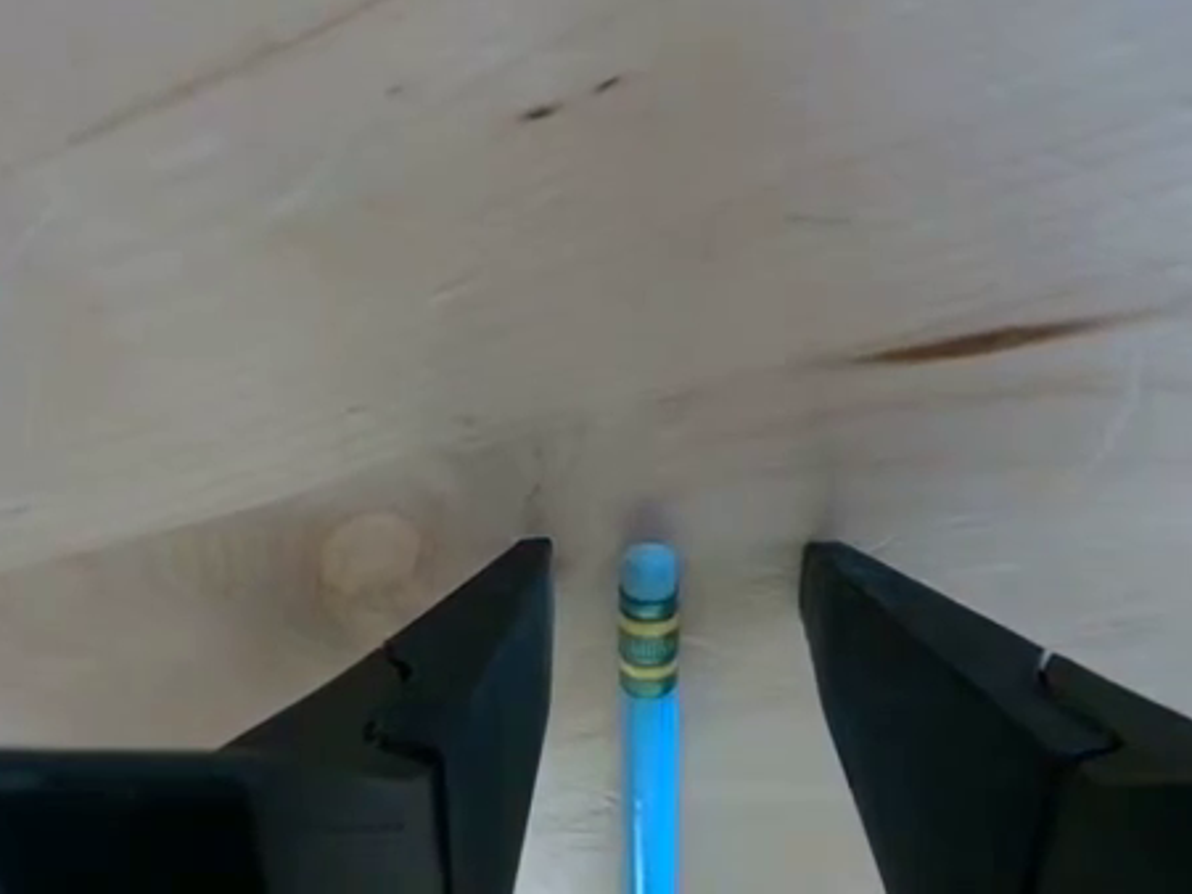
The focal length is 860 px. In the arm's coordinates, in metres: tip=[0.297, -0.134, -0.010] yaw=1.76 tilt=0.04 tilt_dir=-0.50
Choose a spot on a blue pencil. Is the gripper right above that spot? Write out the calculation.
Blue pencil: at (648, 683)
Where the gripper would land: (660, 576)
Error right in the picture ≈ -0.001 m
Error up in the picture ≈ -0.015 m
Picture right, in the arm's axes = (cos(yaw), sin(yaw)) = (cos(1.76), sin(1.76)) = (-0.188, 0.982)
Picture up, in the arm's axes = (-sin(yaw), cos(yaw)) = (-0.982, -0.188)
Move = error right × picture right + error up × picture up = -0.001 × (-0.188, 0.982) + (-0.015) × (-0.982, -0.188) = (0.015, 0.002) m
Target = tip + move = (0.297, -0.134) + (0.015, 0.002) = (0.312, -0.132) m
Distance to move = √(0.015² + 0.002²) = 0.015 m
Lined up (within 0.02 m)? 0.015 < 0.02, so yes
